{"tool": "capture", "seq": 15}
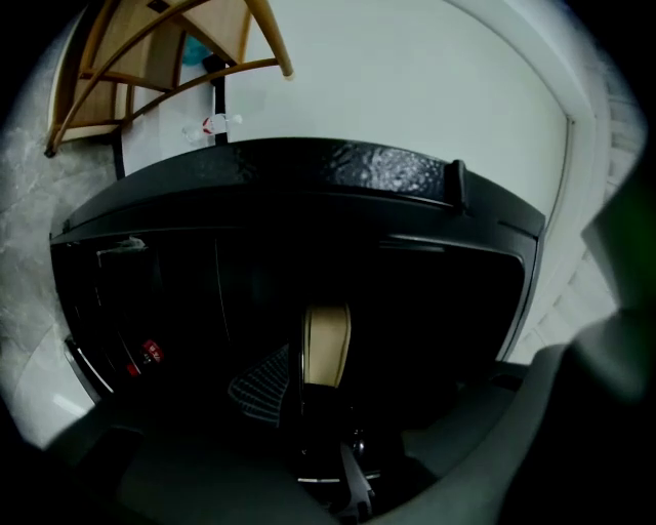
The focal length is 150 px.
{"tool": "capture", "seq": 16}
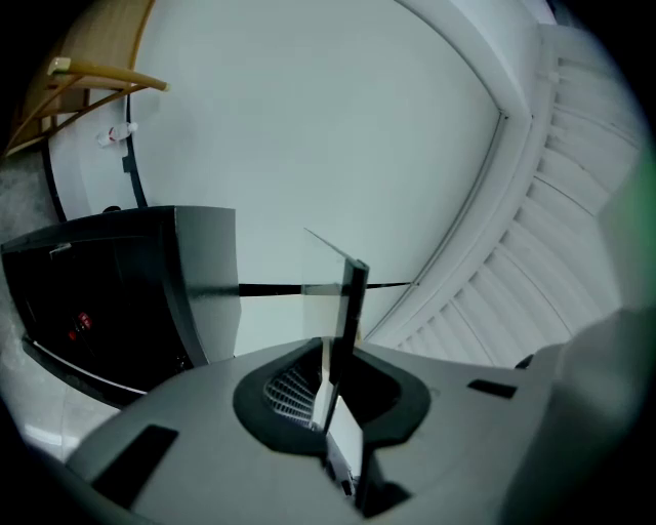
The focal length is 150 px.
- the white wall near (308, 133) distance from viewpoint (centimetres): 53
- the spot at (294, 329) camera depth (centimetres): 152
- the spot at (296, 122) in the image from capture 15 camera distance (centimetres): 43
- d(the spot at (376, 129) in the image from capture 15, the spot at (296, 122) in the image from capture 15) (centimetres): 29
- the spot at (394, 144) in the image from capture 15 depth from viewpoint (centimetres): 47
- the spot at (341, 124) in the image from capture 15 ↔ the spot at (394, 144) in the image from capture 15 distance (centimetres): 20
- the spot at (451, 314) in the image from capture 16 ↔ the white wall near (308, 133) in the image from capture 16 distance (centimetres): 208
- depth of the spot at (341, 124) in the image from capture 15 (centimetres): 44
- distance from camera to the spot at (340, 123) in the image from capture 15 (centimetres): 43
